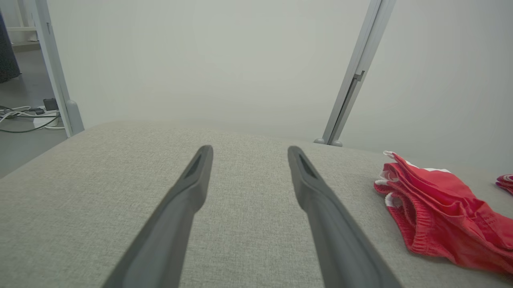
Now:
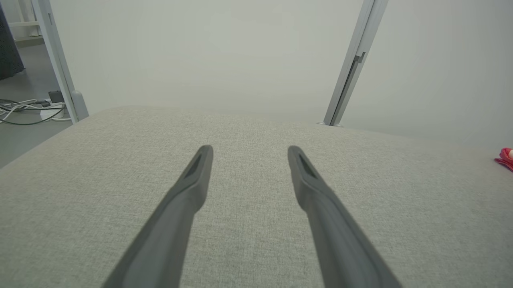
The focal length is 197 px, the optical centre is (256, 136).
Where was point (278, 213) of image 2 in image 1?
[280, 250]
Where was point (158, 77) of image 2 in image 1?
[156, 89]
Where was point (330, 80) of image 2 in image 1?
[329, 97]
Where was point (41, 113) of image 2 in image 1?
[35, 120]
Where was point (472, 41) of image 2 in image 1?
[469, 62]
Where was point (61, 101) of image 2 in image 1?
[56, 108]
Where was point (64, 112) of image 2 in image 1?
[58, 120]
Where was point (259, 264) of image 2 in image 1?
out of view
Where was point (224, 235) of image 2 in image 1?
[222, 277]
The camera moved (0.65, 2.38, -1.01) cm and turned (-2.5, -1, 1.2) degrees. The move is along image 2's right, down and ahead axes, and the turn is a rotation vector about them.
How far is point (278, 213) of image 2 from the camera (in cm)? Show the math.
Match in image 1: (280, 250)
Lens distortion: small
With the camera's turn undone = (280, 250) rotated by (2.5, 1, -1.2) degrees = (285, 239)
Shift in y = 239 - 213 = 26 px
Pixels from centre = 239 - 136 = 103 px
Depth = (focal length · move down - pixels from centre · move ahead) / shift = (197 · 2.38 - 103 · (-1.01)) / 26 = (468.86 - (-104.03)) / 26 = 572.89 / 26 = 22.0 cm
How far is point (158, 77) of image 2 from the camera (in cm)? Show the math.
Match in image 1: (156, 89)
Lens distortion: small
With the camera's turn undone = (156, 89) rotated by (2.5, 1, -1.2) degrees = (158, 82)
Shift in y = 82 - 77 = 5 px, too small to triangulate
Depth ≈ 70.6 cm
